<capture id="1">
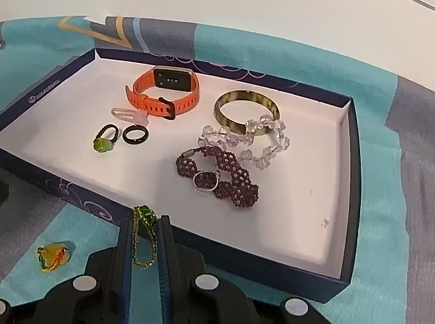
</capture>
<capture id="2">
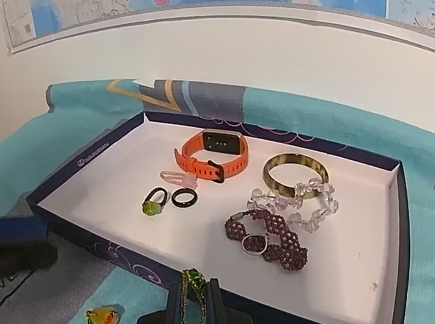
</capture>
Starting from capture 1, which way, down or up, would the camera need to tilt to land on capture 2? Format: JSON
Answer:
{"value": "up"}
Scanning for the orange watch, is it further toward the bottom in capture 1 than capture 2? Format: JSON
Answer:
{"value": "no"}
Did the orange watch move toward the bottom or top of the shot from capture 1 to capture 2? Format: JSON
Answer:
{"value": "bottom"}
